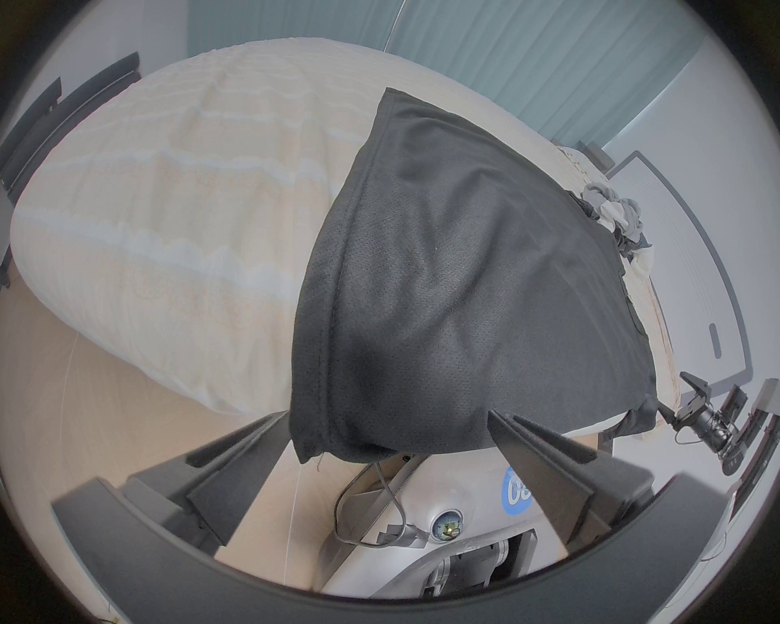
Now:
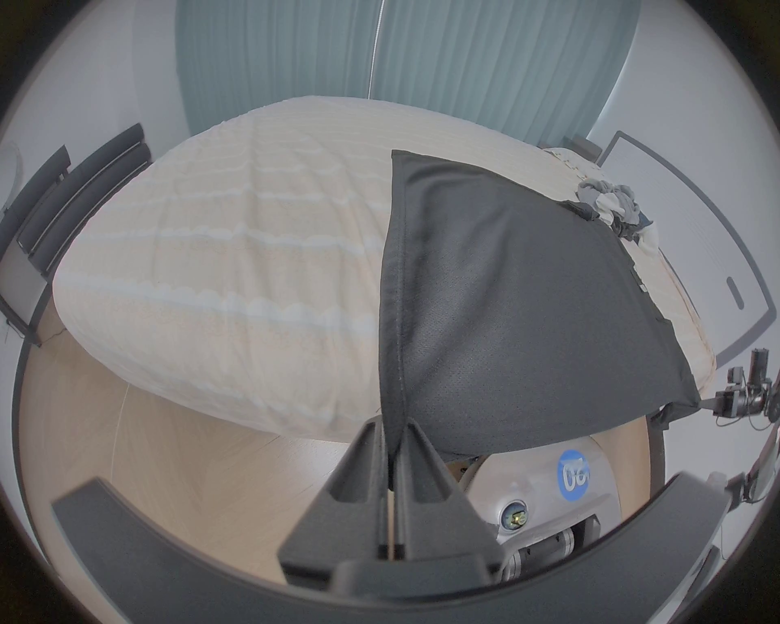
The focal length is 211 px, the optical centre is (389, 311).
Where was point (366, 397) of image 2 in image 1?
[244, 383]
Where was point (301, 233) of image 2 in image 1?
[226, 153]
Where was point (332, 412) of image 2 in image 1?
[208, 394]
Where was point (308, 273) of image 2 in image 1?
[210, 199]
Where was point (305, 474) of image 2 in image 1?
hidden
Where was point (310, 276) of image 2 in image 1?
[210, 203]
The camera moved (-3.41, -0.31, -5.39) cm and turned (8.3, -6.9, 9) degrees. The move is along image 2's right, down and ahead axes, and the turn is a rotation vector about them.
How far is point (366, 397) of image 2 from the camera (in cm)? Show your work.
Match in image 1: (244, 383)
Lens distortion: too large to triangulate
Depth ≈ 13.9 cm
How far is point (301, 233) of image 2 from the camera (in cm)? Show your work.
Match in image 1: (226, 153)
Lens distortion: too large to triangulate
Depth ≈ 18.7 cm
